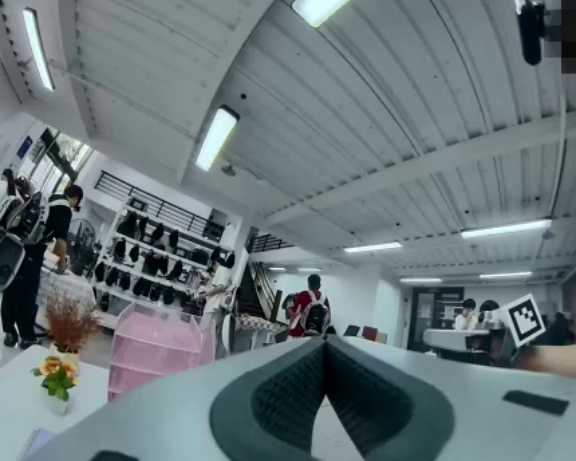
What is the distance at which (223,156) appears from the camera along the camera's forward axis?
286.1cm

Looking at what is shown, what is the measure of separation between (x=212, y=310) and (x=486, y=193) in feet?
12.070

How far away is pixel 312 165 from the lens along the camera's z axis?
2.533 m

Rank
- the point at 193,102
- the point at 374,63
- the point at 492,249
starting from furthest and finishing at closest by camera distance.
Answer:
the point at 492,249
the point at 193,102
the point at 374,63

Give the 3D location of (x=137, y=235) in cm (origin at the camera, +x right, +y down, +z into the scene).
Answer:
(-228.6, 4.4, 280.3)

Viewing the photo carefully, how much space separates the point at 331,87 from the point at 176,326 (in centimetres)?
193.5

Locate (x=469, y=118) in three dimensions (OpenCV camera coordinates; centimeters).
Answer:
(151.1, -102.0, 120.2)

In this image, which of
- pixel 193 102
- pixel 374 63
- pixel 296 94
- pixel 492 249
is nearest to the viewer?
pixel 374 63

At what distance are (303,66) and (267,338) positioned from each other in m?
4.076

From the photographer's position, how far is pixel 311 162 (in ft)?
8.206

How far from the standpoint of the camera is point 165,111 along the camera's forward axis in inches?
87.68

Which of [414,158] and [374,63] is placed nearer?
[374,63]

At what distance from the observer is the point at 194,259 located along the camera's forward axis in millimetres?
3312

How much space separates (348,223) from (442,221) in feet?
5.551

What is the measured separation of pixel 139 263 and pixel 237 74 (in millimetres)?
2763

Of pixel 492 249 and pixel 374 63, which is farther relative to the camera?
pixel 492 249

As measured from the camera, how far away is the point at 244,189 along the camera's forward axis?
11.975 feet

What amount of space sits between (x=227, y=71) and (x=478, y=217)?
3.621m

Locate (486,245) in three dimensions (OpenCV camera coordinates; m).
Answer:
(3.891, 0.256, 2.823)

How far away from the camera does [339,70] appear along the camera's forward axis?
1341mm

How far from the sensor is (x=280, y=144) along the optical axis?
2340 mm

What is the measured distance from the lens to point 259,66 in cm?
149.4

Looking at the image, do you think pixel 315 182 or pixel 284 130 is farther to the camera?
pixel 315 182
